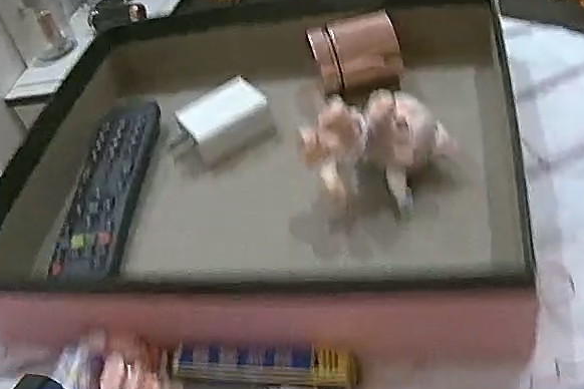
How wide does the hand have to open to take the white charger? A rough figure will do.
~5 cm
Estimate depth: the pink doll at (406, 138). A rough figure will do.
~31 cm
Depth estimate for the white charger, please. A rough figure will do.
~36 cm
